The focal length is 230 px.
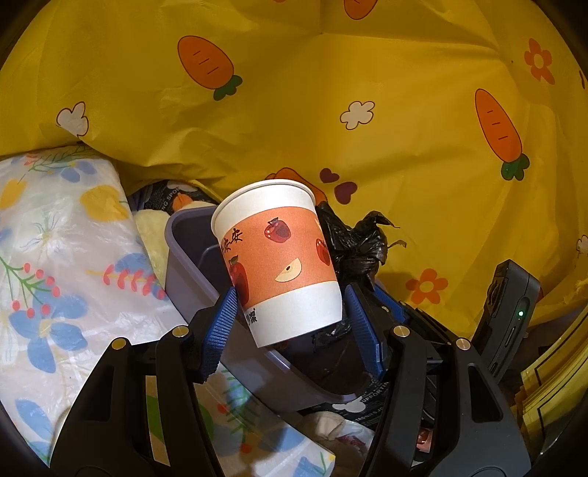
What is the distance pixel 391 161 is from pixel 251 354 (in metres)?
0.360

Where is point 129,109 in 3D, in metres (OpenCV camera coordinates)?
(-0.270, -0.207, 0.256)

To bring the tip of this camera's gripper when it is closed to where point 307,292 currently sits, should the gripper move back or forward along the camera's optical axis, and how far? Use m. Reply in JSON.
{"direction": "back", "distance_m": 0.030}

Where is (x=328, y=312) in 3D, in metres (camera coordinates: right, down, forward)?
(0.018, 0.038, 0.101)

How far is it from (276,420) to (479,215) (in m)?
0.426

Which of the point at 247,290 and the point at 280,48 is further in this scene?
the point at 280,48

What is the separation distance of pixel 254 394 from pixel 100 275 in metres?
0.198

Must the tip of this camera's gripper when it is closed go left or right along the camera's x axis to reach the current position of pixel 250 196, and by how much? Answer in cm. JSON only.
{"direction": "left", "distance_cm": 2.0}

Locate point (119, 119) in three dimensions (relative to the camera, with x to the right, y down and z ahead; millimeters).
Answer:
(-280, -186, 247)

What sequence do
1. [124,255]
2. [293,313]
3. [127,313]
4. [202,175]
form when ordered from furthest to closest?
[202,175] > [124,255] > [127,313] > [293,313]

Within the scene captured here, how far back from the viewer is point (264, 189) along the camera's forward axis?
112 millimetres

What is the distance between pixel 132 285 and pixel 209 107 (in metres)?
0.365

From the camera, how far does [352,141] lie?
360mm

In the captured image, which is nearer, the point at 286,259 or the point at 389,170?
the point at 286,259

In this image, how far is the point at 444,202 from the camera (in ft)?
1.060

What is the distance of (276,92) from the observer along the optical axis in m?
0.407

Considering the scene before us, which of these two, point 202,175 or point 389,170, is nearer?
point 389,170

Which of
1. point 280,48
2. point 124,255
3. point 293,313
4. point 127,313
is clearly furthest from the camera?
point 280,48

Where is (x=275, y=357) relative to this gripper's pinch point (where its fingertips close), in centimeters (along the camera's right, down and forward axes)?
(-1.0, 4.8, 0.2)

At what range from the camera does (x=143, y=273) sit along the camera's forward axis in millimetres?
202

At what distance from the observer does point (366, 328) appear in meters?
0.080

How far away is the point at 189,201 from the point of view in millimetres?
378

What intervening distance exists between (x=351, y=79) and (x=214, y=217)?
0.394 meters

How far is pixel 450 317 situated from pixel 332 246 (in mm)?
360

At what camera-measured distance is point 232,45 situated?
28.9cm

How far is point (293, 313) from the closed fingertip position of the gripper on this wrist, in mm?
34

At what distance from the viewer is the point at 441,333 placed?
15.6cm
